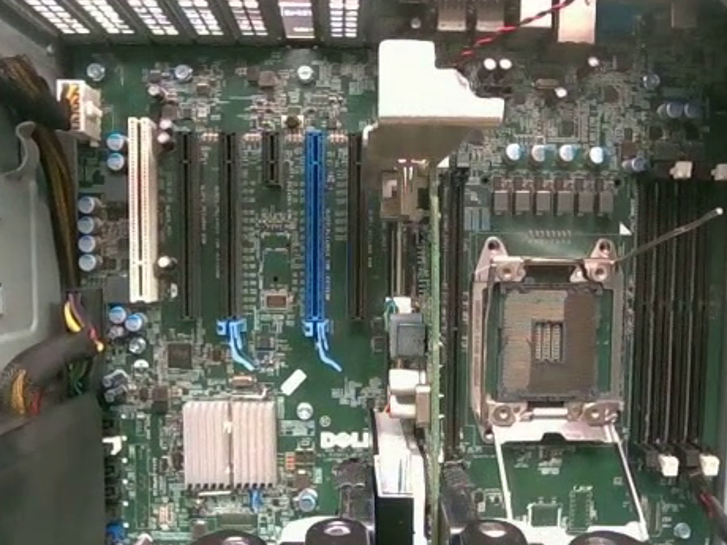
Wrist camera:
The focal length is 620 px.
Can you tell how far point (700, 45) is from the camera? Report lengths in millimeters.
It's about 311 millimeters away.
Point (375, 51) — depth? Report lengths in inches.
Roughly 12.1 inches from the viewpoint.
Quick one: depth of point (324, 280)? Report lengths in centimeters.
I'd say 30.4 centimeters.
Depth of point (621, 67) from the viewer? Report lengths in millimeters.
Depth: 309 millimeters.
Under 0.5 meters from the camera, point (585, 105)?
yes
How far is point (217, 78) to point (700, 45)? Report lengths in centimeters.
That's roughly 23.9 centimeters.
